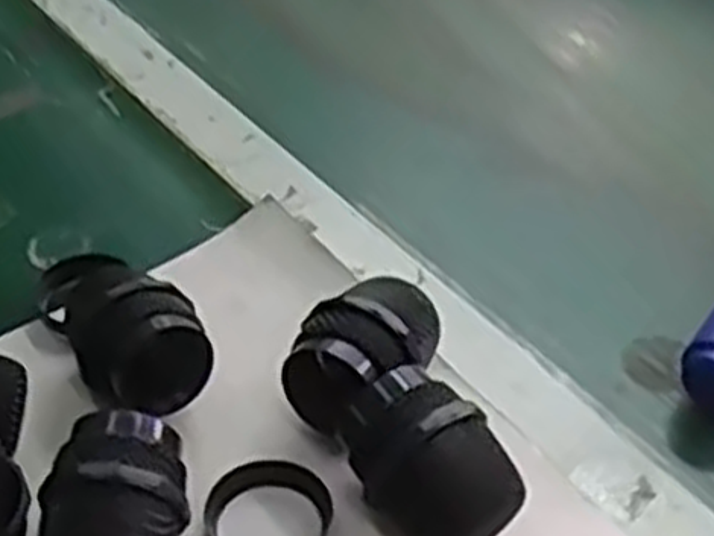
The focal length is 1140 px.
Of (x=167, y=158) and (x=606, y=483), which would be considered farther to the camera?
(x=167, y=158)

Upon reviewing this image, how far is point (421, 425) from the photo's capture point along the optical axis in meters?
0.374

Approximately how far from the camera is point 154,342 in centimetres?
41.2

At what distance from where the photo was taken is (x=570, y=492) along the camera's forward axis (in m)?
0.414

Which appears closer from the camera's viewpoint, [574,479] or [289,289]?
[574,479]

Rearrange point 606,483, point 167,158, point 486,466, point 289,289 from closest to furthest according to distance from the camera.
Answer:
1. point 486,466
2. point 606,483
3. point 289,289
4. point 167,158

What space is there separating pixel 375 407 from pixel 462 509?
4.4 centimetres

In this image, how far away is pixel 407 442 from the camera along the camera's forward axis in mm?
374

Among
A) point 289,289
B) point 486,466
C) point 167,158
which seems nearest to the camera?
point 486,466

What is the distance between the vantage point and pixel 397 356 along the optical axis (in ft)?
1.305

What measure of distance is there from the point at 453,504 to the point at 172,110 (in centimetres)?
30.0

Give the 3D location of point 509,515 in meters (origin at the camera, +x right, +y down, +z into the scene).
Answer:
(0.051, 0.083, 0.385)

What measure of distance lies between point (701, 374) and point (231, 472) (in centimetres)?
18.3

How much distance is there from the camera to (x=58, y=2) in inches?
26.90

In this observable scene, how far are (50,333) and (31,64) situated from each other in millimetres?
210

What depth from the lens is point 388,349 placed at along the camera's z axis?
0.398 metres

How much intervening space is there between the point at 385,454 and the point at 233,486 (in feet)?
0.213

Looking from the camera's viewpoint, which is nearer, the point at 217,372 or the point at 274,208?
the point at 217,372

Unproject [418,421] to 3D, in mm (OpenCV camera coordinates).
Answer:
(20, 50, 374)

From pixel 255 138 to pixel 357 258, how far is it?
0.101 metres

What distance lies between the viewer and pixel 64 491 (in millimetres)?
360

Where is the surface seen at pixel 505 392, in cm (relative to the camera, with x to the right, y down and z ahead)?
(5.9, 4.9, 45.7)

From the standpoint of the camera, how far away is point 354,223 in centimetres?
53.0
